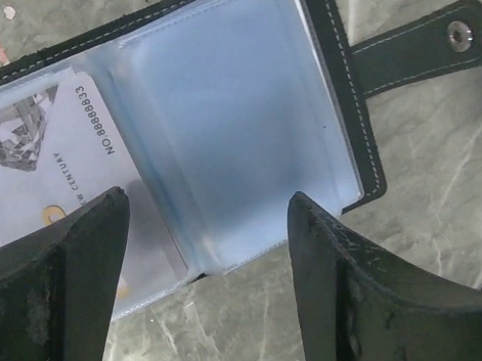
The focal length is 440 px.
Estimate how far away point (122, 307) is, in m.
0.17
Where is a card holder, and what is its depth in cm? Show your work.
Position in the image: (212, 83)
Edges: (90, 32), (192, 279)
Size in the image = sqrt((192 - 90)**2 + (279 - 32)**2) = 267 px
Physical size ~ 9.8 cm
Depth = focal length * physical size / size in the image = 440 * 9.8 / 267 = 16.1 cm
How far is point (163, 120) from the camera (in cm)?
15.0
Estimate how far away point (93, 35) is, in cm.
14.6
